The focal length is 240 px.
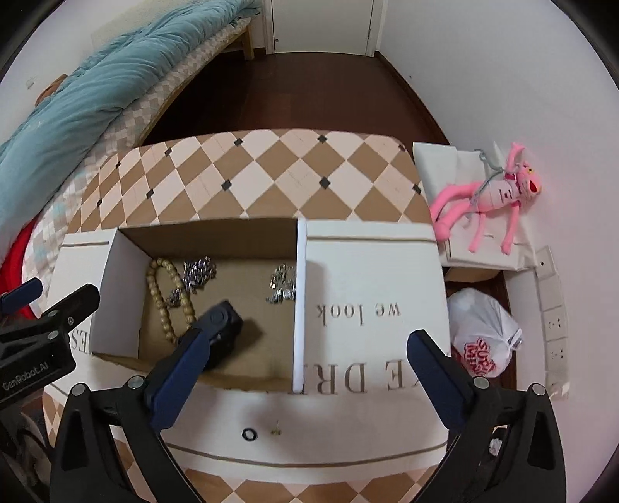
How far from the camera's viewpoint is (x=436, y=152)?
0.622 m

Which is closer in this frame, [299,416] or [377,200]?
[299,416]

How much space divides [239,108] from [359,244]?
1.209 meters

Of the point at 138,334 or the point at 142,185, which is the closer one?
the point at 138,334

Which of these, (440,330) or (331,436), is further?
(440,330)

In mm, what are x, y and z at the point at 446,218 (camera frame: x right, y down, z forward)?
(340, -110, 507)

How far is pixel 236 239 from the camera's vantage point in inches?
7.73

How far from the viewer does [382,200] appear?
0.864 ft

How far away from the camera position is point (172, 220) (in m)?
0.251

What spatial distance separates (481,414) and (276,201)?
257mm

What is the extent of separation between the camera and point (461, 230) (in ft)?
1.752

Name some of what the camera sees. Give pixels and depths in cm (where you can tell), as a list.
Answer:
- open box (209,236): 18.9 cm
- ring (249,434)

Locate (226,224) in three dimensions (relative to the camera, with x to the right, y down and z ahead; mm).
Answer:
(-62, -30, 174)

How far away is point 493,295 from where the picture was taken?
619 millimetres

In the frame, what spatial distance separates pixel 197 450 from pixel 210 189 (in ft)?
0.956

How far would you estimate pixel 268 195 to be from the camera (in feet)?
0.863

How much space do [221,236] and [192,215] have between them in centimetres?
9.5

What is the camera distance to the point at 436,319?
0.692 feet
